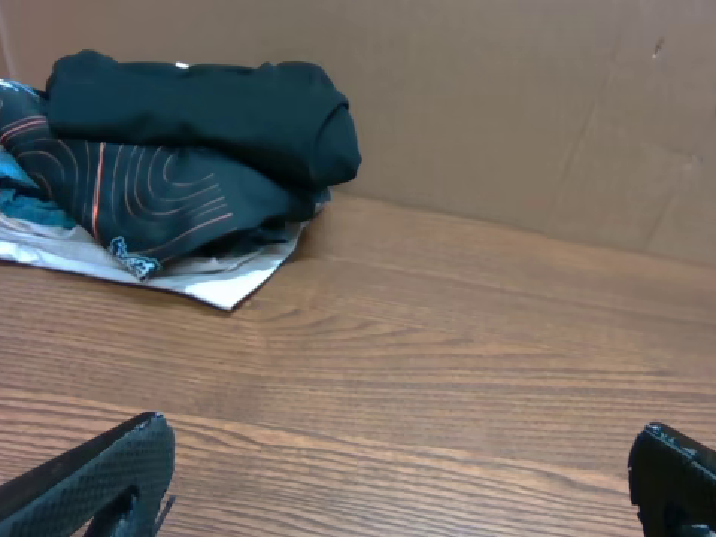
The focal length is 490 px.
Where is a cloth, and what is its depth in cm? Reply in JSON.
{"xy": [263, 112], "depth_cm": 38.4}
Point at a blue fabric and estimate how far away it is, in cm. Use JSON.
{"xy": [8, 191], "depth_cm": 34.9}
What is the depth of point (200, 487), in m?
0.25
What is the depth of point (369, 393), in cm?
33.4
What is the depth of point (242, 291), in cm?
38.2
